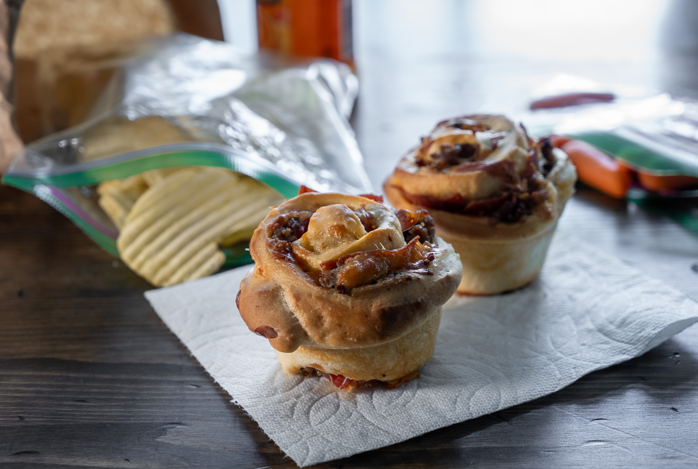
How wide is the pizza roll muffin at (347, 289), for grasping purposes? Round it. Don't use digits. six centimetres
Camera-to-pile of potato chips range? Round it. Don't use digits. forty-two centimetres
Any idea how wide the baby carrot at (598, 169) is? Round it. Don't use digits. two centimetres
